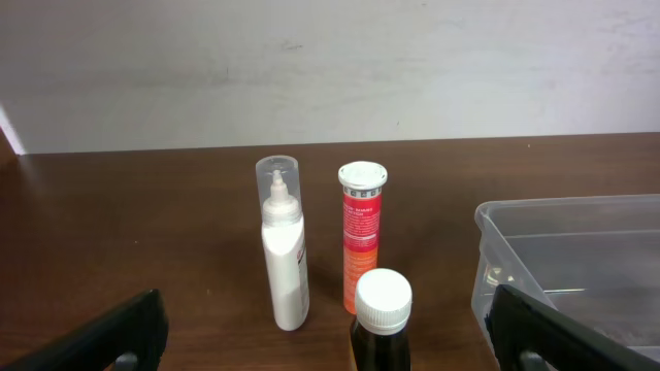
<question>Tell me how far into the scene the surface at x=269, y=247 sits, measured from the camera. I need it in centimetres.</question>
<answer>Maybe 23.8 cm.</answer>
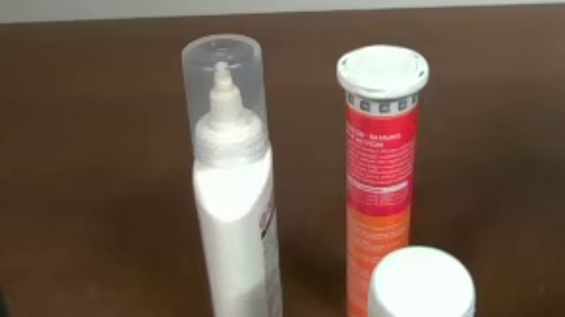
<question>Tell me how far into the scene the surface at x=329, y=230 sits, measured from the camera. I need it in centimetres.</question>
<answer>Maybe 36.5 cm.</answer>
